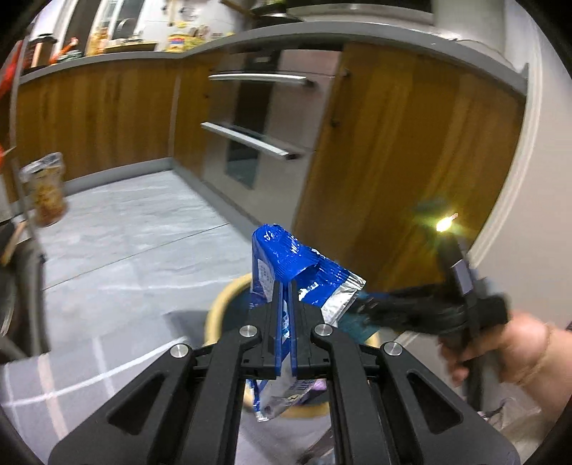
Prompt: Depth estimate for the spot at pixel column 282, row 166, please. (in cm) Digits only.
Response: 63.2

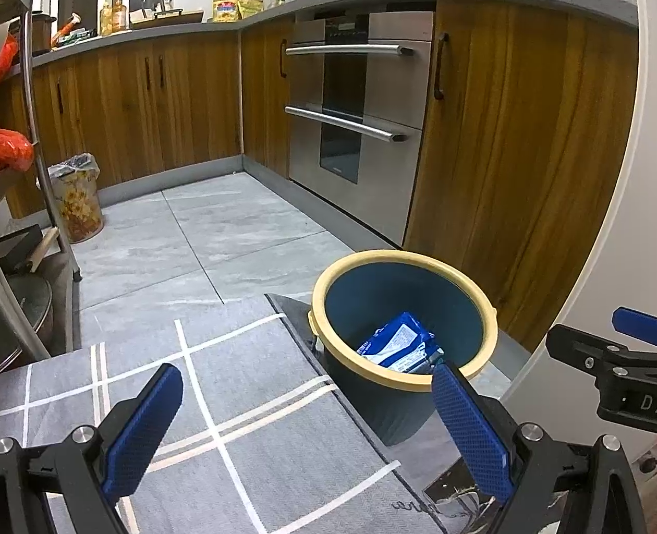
Prompt: Depth estimate for the spot at pixel column 239, row 15, please. (in cm) Digits only.
Response: 130.0

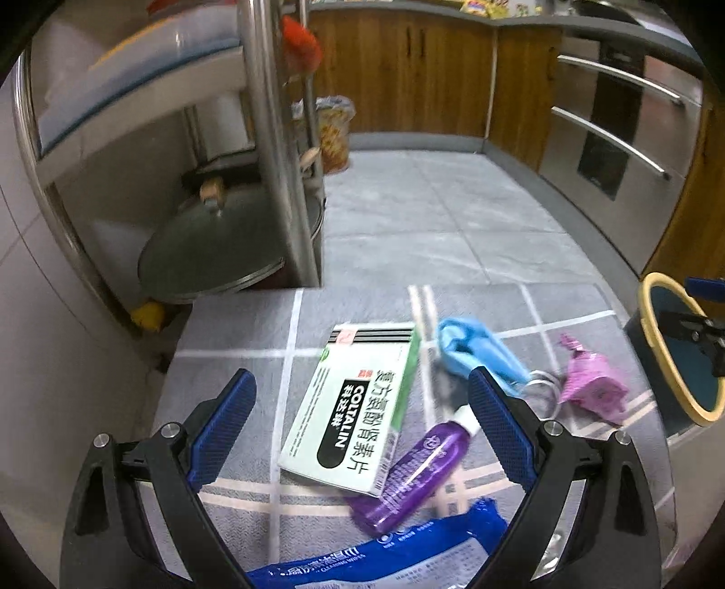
Prompt: Depth estimate for the spot at pixel column 532, row 104, please. (in cm) Digits only.
Response: 75.5

